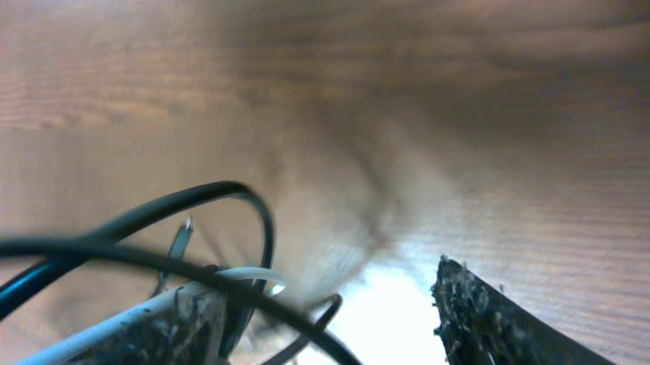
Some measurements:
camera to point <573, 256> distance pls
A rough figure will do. 16 centimetres, roughly.
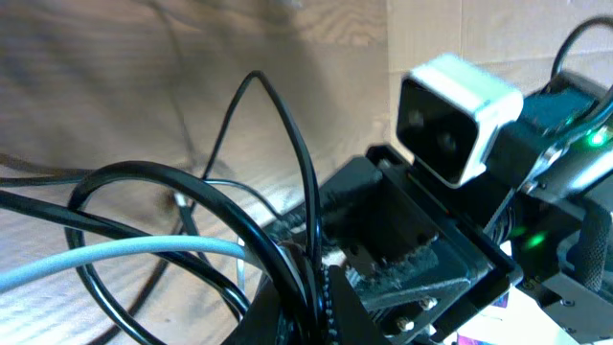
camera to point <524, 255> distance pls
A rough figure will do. 20 centimetres, roughly.
